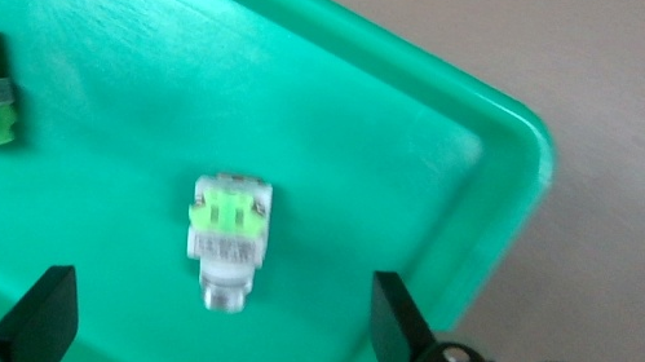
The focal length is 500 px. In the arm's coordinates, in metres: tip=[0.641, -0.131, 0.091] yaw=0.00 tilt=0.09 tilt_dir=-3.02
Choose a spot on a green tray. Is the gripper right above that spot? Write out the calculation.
Green tray: at (167, 60)
Where the gripper would land: (248, 226)
Offset right in the image ≈ -0.044 m
Offset up in the image ≈ 0.079 m
Image right, in the arm's axes = (cos(yaw), sin(yaw)) = (cos(0.00), sin(0.00)) = (1.000, 0.000)
Image up, in the arm's axes = (-sin(yaw), cos(yaw)) = (0.000, 1.000)
Move = offset right * image right + offset up * image up = -0.044 * (1.000, 0.000) + 0.079 * (0.000, 1.000) = (-0.044, 0.079) m
Goal = tip + move = (0.641, -0.131) + (-0.044, 0.079) = (0.597, -0.052) m
Length of the move = sqrt((-0.044)^2 + 0.079^2) = 0.090 m
Lined up (within 0.02 m)? 0.090 >= 0.02, so no
